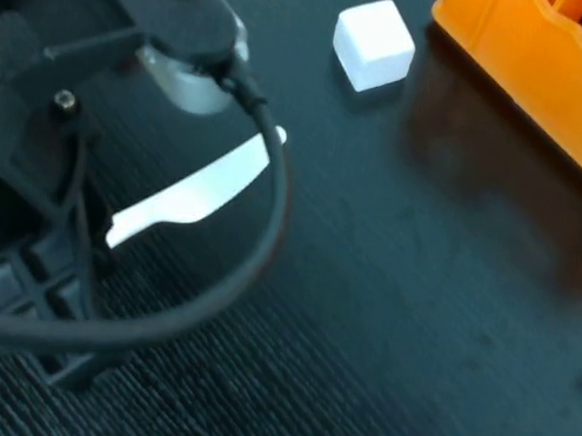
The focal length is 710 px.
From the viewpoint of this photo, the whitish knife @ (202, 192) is 37.0 cm away.
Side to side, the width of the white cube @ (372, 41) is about 4.2 cm.
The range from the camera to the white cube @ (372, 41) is 39.6 cm.
